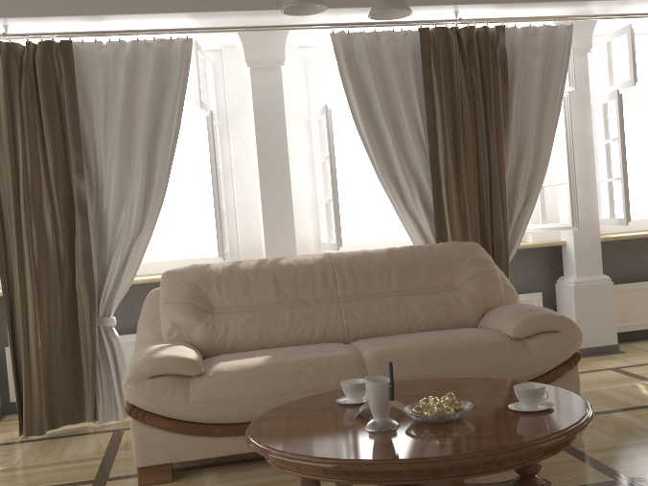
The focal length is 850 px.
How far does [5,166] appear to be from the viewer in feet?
15.8

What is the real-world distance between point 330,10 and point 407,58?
58cm

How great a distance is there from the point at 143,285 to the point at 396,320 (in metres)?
2.08

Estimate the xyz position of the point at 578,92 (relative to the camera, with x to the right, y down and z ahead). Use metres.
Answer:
(1.75, -1.04, 5.77)

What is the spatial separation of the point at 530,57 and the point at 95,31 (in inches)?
104

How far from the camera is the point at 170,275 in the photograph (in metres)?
4.42

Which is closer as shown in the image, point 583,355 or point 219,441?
point 219,441

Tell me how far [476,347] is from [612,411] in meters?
0.88

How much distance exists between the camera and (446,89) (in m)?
5.19

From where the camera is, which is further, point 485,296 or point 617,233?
point 617,233

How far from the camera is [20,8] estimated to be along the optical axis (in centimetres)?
471

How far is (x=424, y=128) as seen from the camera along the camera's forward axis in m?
5.23

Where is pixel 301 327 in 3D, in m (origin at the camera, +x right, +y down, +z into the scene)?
(-0.11, 0.42, 4.26)

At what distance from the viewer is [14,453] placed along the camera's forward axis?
4472 millimetres

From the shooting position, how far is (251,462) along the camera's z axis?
12.7 ft

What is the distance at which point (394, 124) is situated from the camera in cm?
525

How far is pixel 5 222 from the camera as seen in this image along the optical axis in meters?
4.86

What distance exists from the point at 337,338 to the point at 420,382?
39.1 inches

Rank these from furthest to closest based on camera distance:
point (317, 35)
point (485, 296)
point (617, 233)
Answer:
point (617, 233), point (317, 35), point (485, 296)

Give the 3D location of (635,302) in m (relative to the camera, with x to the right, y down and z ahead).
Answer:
(2.28, 0.44, 6.13)

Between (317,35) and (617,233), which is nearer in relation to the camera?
(317,35)

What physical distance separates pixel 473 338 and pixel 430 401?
1289mm

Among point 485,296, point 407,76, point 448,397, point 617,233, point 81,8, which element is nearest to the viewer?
point 448,397
